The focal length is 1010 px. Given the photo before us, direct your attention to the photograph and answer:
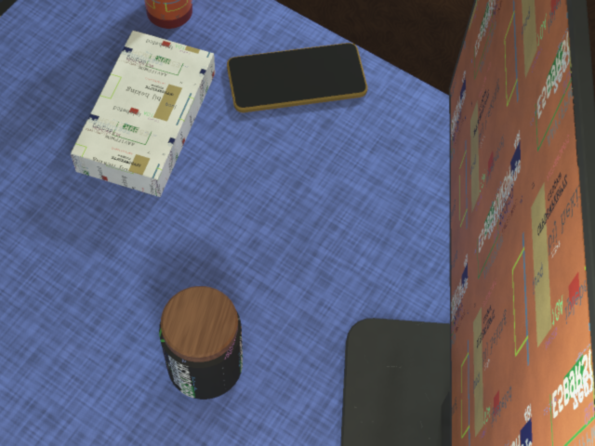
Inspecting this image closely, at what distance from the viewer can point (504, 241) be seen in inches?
25.77

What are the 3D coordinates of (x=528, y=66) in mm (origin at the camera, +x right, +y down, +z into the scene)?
(142, -96, 622)

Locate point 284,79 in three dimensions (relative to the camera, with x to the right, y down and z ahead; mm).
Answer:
(-14, -155, 1095)

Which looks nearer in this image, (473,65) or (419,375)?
(473,65)

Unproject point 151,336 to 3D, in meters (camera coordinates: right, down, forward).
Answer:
(-0.139, 0.108, 0.962)

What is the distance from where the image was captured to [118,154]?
3.315ft

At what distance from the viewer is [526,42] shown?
2.075 ft

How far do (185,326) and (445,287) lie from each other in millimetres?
283

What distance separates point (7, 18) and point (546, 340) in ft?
2.65

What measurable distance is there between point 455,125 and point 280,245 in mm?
219

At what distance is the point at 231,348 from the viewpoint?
0.86m

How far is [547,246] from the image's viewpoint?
542 millimetres

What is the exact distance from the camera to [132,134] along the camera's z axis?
102.2 cm

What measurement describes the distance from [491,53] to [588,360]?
357mm

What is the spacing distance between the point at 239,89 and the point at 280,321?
0.878 feet

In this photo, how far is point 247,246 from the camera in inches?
39.75

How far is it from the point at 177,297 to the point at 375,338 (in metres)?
0.21

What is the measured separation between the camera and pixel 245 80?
1.09 m

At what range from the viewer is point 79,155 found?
3.309ft

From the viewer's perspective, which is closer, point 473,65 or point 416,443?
point 473,65
